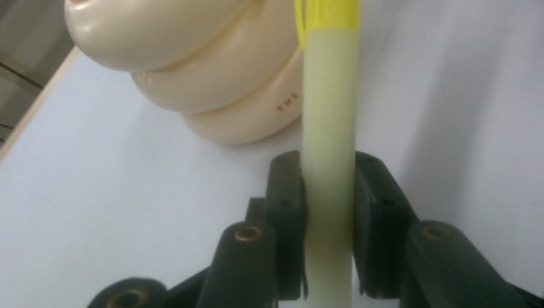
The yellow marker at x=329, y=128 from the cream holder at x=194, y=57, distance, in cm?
Approximately 7.9 centimetres
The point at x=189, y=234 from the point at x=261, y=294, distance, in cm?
Approximately 14.3 centimetres
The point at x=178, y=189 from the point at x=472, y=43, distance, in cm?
Approximately 17.6 centimetres
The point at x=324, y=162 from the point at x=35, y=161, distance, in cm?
Approximately 33.7 centimetres
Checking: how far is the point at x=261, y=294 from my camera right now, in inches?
Approximately 2.2 inches
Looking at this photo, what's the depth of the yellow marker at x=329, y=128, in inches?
Approximately 3.3 inches
